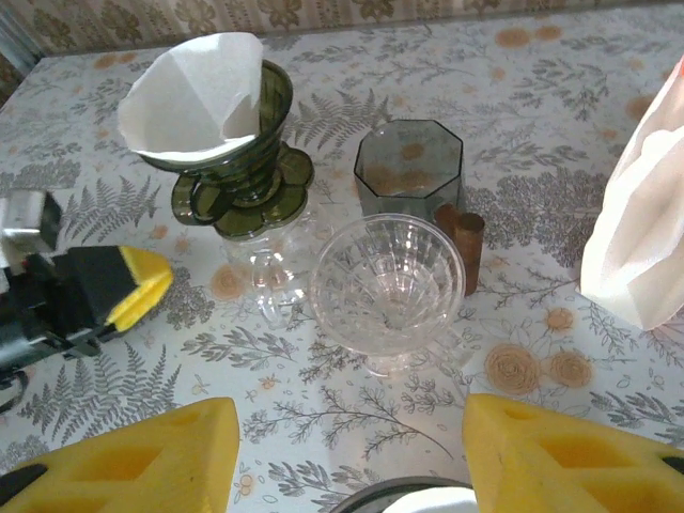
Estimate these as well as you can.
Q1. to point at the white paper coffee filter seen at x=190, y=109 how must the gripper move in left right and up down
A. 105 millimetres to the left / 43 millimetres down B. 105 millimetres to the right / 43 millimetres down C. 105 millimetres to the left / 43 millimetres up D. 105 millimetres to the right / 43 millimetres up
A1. C

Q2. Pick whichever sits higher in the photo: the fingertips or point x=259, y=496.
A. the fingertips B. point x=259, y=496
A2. A

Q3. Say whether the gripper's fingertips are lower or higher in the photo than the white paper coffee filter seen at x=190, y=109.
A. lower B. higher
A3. A

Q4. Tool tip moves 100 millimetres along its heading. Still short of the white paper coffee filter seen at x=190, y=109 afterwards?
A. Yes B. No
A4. A

